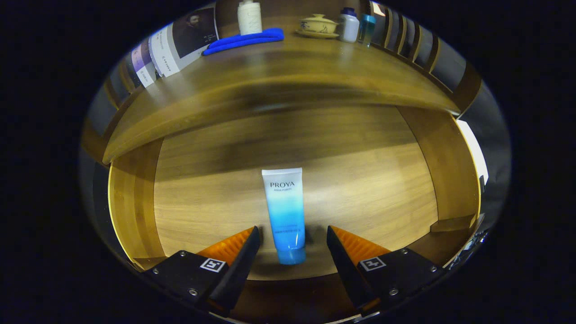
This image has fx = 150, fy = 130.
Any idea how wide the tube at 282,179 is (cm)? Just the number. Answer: 3.6
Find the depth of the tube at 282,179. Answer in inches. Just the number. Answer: 6.7
